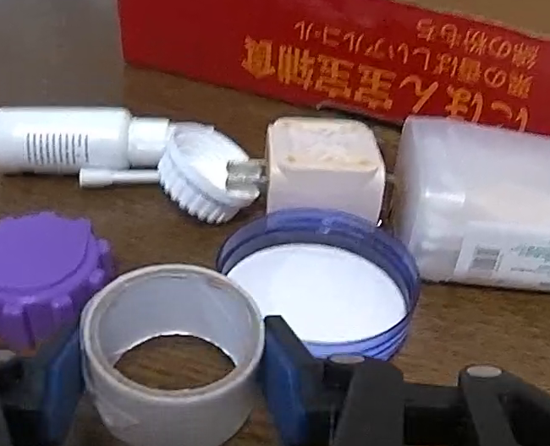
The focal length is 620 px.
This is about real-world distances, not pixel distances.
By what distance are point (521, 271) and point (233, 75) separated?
0.663 feet

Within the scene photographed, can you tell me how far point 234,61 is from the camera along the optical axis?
34.3cm

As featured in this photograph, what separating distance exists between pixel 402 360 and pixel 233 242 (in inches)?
2.87

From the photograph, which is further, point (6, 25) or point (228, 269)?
point (6, 25)

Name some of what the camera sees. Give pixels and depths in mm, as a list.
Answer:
- tape roll (172, 354): 189 mm
- purple cap (32, 274): 189 mm
- red cardboard box (408, 62): 298 mm
- blue-rimmed lid (319, 286): 218 mm

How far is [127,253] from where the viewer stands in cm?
22.9

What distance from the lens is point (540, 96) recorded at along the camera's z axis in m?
0.276

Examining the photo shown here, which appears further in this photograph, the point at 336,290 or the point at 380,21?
the point at 380,21

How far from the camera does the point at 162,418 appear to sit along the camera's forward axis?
121 mm

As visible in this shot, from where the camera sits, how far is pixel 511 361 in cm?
19.9

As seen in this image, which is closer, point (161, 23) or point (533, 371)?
point (533, 371)

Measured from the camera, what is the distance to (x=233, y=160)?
255mm

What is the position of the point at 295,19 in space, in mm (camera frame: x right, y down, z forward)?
(12, -104, 311)

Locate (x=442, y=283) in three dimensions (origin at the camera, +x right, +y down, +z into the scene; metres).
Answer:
(0.062, 0.023, 0.228)

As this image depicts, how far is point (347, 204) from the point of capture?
235mm

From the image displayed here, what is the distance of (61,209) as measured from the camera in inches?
9.78

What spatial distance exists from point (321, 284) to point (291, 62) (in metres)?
0.151

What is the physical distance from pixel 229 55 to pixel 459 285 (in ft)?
0.617
